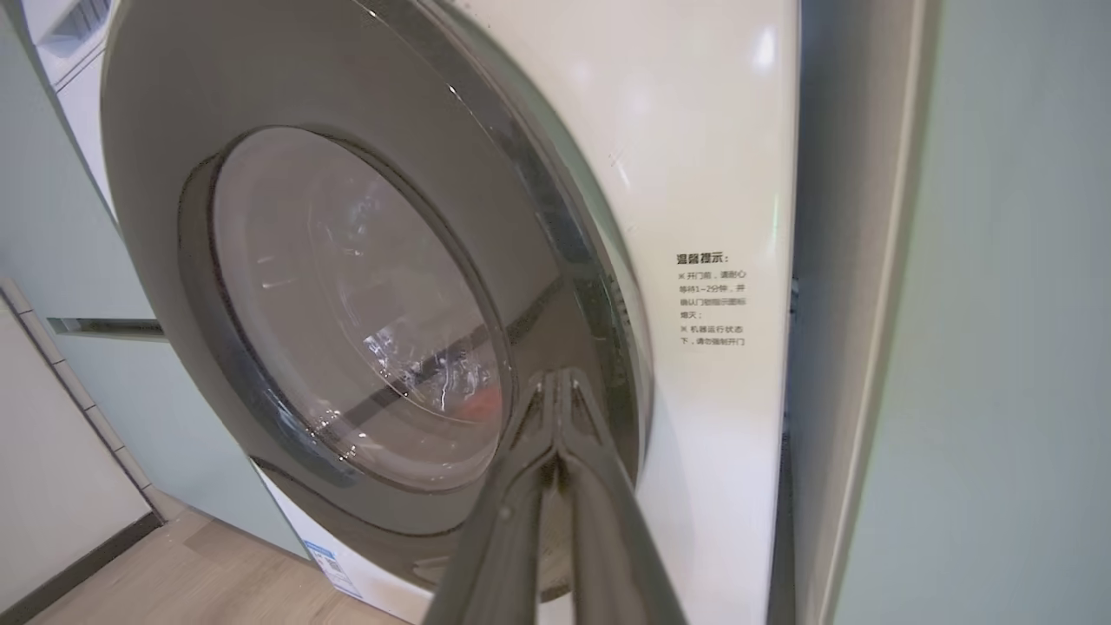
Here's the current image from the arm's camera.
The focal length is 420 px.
Where is the washing machine at (453, 196) relative to the label sticker in the image, left or right?
Answer: left
Against the label sticker, is the washing machine at (453, 196) down or up in the picture?
Answer: up
Is the label sticker under 2 inches wide?
Answer: yes
